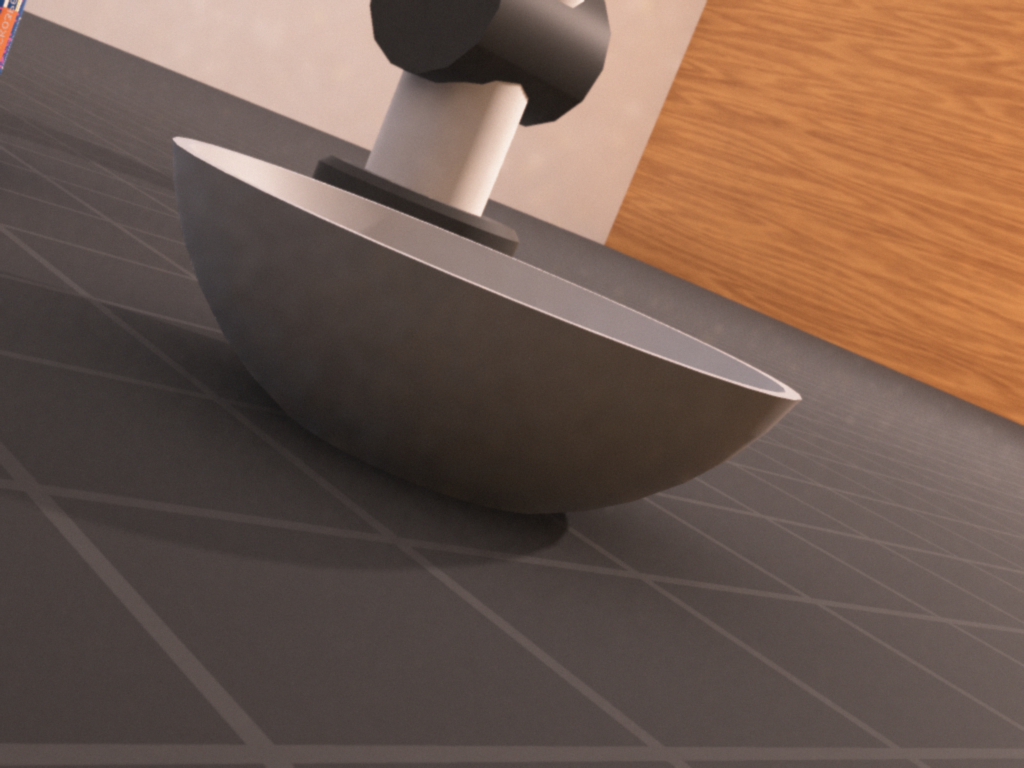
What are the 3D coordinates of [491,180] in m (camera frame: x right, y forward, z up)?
(-0.009, 0.596, 0.089)

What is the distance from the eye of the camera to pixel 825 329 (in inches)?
157.04

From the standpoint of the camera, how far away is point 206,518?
0.166 metres

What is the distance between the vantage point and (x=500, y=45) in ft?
1.824

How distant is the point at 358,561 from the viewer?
174 millimetres

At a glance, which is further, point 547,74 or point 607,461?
point 547,74

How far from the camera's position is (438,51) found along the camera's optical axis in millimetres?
558

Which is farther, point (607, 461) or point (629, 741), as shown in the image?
point (607, 461)

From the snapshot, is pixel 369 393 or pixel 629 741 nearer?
pixel 629 741

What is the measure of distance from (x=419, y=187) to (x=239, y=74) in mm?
3181

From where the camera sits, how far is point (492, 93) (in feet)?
1.888

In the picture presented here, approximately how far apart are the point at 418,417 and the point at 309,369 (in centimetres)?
1.9

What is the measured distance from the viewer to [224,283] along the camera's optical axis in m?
0.215

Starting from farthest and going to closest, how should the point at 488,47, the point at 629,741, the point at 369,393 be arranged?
the point at 488,47
the point at 369,393
the point at 629,741

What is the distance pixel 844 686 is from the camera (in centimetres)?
21.2

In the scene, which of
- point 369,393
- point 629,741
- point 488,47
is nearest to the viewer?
point 629,741

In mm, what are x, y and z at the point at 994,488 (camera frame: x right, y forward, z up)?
(278, 782, -60)

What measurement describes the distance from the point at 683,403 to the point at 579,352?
0.021 metres

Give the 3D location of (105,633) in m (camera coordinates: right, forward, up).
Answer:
(-0.037, 0.123, -0.023)

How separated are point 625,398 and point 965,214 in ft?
12.411

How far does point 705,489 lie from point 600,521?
95 millimetres

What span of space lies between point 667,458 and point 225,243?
0.251 feet

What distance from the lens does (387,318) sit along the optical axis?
0.195m
